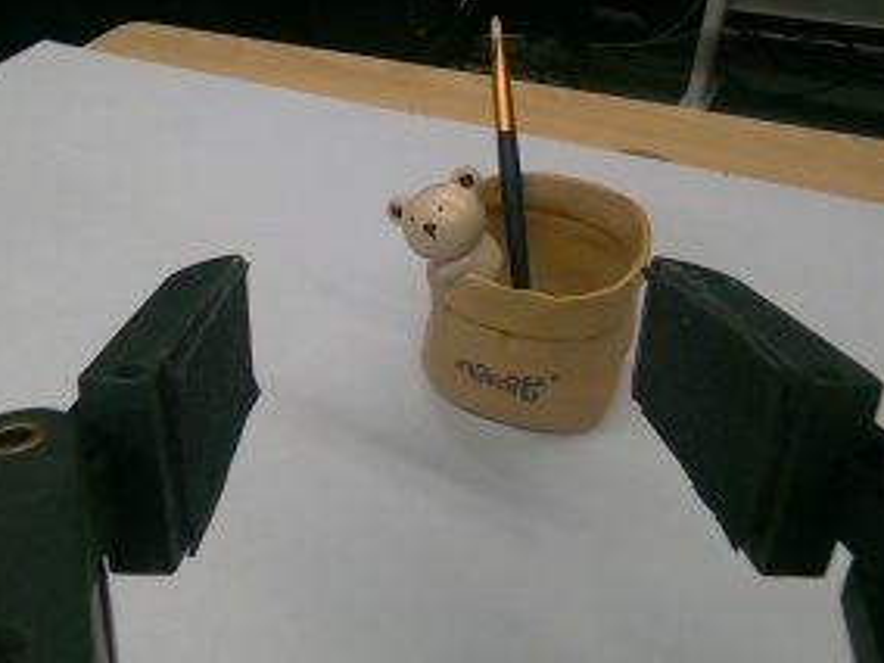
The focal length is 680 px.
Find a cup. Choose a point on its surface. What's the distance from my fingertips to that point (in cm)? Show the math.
Where the fingertips would meet: at (444, 328), depth ≈ 11.2 cm
Cup: at (521, 356), depth ≈ 23.5 cm
Forward = object depth - fingertip depth = 23.5 - 11.2 = 12.3 cm
Right of the fingertips ≈ 3.6 cm
Down from the fingertips ≈ 1.7 cm
Total distance = √(forward² + right² + down²) = √(12.3² + 3.6² + 1.7²) = 12.9 cm
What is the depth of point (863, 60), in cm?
176.5
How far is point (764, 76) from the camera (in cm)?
175.9
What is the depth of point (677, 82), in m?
1.785
